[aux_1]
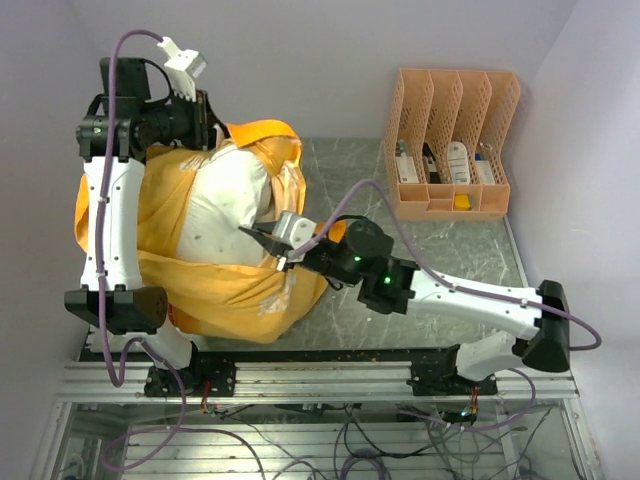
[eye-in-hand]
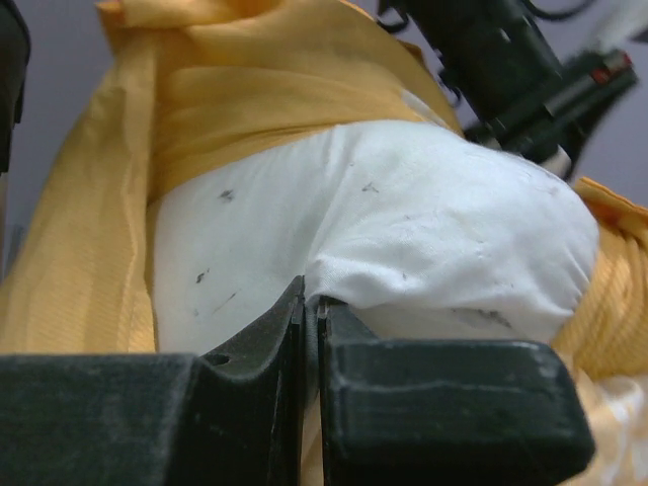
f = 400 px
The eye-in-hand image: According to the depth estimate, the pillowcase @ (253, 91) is 20.0cm from the camera.
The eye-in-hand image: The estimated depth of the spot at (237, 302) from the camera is 15.7cm.
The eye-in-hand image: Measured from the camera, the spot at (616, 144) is 59.8cm away.
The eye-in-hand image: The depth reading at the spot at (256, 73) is 20.0cm.
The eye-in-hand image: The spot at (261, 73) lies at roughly 20.0cm from the camera.
